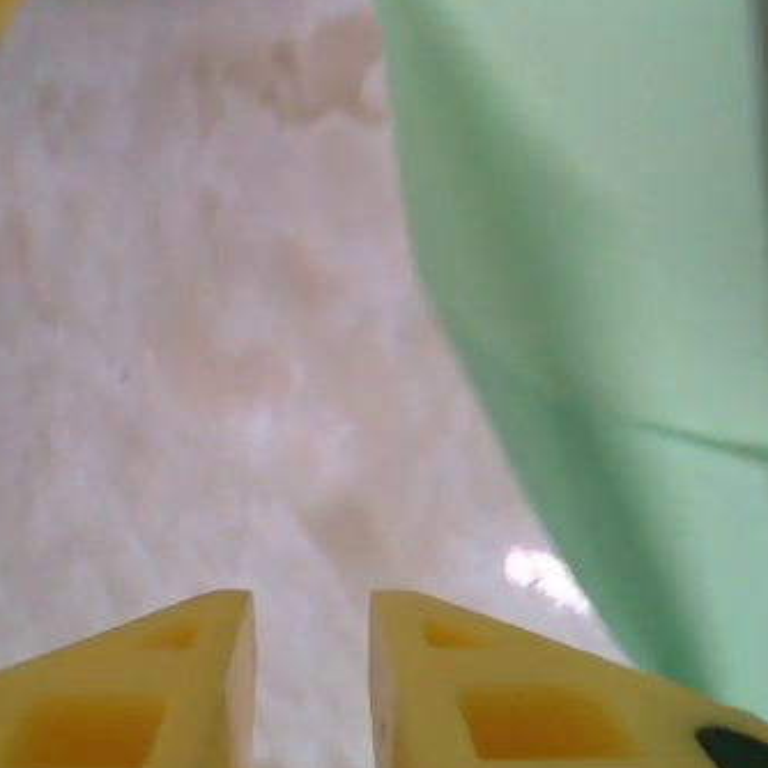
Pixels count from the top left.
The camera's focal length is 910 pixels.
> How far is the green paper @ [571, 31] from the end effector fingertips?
~12.5 centimeters
